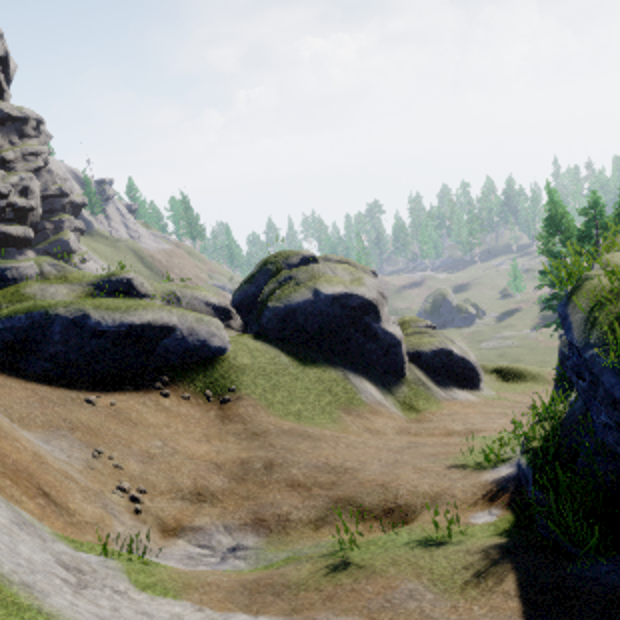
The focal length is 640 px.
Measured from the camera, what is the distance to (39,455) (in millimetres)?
11955

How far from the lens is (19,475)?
1090cm

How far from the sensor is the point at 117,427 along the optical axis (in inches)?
637

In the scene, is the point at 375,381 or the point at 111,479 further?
the point at 375,381

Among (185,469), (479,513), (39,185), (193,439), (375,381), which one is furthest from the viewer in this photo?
(39,185)

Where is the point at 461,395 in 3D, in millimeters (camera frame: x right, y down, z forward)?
(6583, 3800, 27005)

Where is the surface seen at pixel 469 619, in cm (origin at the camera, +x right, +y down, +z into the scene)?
(185, 360, 696)

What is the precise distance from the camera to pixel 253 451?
16.2 metres

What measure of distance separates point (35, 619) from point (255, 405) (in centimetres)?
1325

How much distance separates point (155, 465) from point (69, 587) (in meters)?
7.93

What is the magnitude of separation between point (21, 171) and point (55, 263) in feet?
162

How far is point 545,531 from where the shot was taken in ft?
28.2

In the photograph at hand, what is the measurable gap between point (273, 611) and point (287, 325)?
15.1m

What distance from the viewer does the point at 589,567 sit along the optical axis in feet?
24.8

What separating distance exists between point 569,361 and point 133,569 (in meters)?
7.57

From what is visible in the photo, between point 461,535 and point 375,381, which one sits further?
point 375,381

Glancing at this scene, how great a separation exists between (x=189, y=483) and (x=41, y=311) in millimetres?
7183

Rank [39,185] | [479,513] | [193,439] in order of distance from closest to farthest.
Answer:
[479,513] < [193,439] < [39,185]

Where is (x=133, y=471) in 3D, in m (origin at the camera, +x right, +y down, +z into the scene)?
(-3.92, 3.69, 14.35)

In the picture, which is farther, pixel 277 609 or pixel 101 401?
pixel 101 401

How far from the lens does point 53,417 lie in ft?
51.6

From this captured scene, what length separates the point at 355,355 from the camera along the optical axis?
24.2m

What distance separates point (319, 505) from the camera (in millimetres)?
12963
